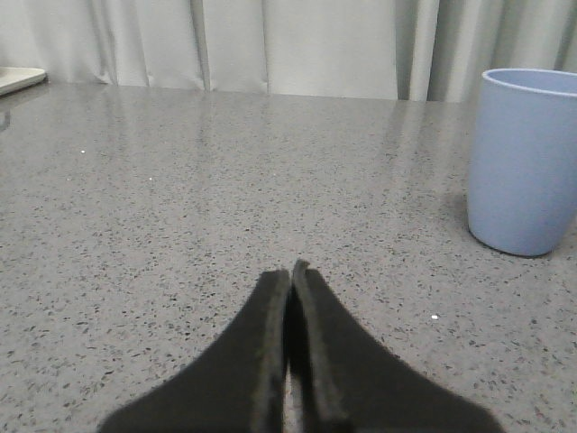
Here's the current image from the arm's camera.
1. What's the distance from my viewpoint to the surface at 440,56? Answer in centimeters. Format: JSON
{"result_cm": 67.2}
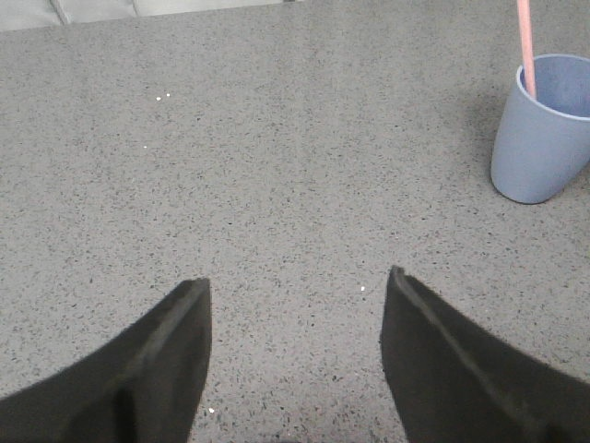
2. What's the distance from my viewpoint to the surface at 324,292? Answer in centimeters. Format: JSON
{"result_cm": 34.2}
